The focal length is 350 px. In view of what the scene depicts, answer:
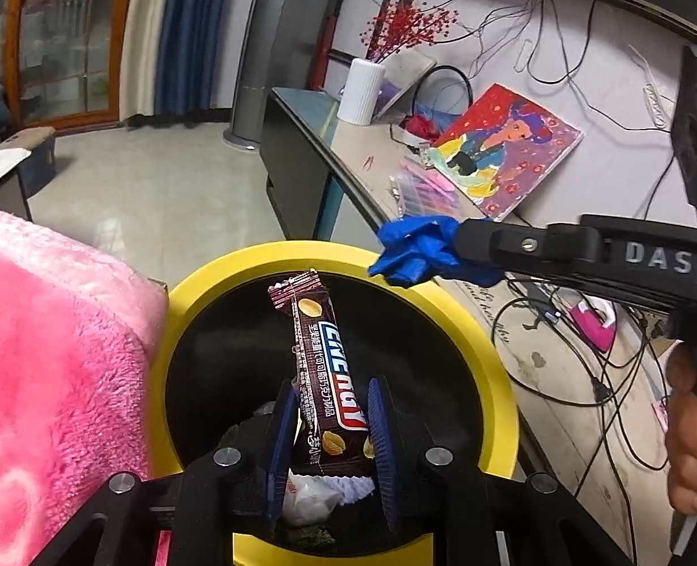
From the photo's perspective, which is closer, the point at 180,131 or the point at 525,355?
the point at 525,355

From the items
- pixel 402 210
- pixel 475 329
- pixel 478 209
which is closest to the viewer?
pixel 475 329

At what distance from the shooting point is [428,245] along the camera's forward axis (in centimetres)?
16.8

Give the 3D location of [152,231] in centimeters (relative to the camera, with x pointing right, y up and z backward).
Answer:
(-66.3, 18.6, -104.5)

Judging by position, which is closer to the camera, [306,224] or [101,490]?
[101,490]

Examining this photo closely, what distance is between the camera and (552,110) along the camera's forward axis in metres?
0.63

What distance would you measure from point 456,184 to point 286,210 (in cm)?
52.5

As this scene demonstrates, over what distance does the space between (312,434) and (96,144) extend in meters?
2.07

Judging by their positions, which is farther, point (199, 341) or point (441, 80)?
point (441, 80)

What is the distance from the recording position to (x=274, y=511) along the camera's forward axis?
0.06 meters

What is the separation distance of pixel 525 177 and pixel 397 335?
0.53m

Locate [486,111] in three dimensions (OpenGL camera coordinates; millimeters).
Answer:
(347, 435, -752)

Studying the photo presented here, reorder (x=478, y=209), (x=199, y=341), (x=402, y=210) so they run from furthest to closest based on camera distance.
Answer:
(x=478, y=209)
(x=402, y=210)
(x=199, y=341)

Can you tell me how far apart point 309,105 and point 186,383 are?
1001 millimetres

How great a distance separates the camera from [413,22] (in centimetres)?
75.4

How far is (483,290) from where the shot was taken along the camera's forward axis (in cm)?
48.7

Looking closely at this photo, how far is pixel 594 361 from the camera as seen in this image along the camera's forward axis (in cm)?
44.4

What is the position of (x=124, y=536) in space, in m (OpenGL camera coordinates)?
(-0.043, -0.048, -0.043)

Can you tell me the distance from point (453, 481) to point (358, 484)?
13.53 inches

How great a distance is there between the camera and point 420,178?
0.65 meters

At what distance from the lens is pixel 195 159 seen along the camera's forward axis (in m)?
1.49

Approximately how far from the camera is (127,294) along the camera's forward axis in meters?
0.16

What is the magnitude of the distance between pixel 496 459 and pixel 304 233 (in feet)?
2.60
